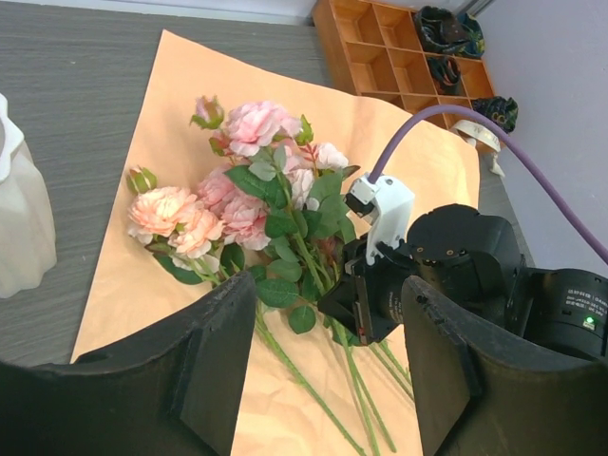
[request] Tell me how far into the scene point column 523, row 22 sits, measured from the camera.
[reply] 28 inches.
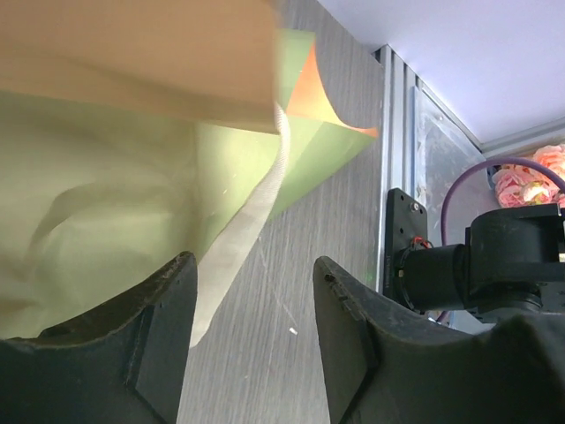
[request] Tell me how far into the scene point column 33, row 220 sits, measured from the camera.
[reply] 7 inches.
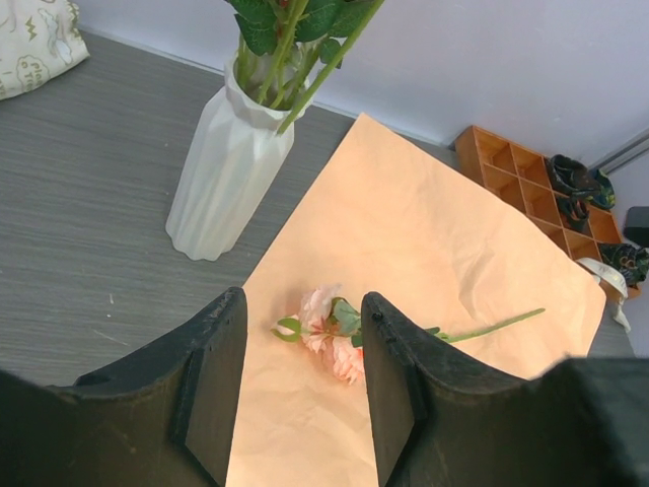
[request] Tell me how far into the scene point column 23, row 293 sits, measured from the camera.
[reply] 16 inches.
